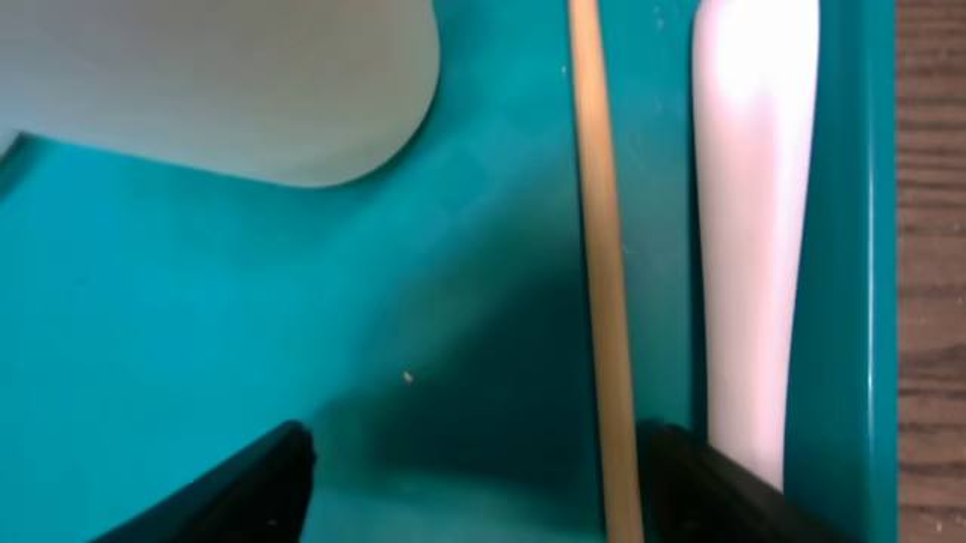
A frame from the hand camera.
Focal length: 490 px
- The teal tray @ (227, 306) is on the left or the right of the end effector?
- left
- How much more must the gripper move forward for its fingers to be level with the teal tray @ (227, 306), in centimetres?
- 3.4 centimetres
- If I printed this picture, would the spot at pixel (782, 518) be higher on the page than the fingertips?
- no
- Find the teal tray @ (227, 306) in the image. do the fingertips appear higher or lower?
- lower
